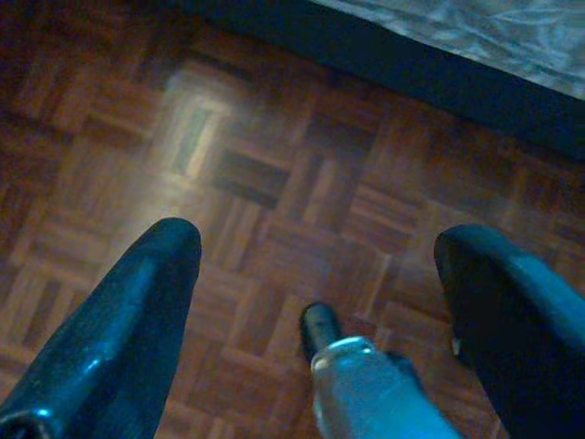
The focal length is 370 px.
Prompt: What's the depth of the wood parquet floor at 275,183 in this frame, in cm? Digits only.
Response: 67.0

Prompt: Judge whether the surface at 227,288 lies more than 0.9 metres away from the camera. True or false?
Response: False

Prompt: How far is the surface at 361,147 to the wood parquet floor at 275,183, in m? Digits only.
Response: 0.170

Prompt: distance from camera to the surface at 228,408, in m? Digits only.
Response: 0.663

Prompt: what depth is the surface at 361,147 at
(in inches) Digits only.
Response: 26.5

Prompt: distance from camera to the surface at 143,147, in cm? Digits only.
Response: 66.3

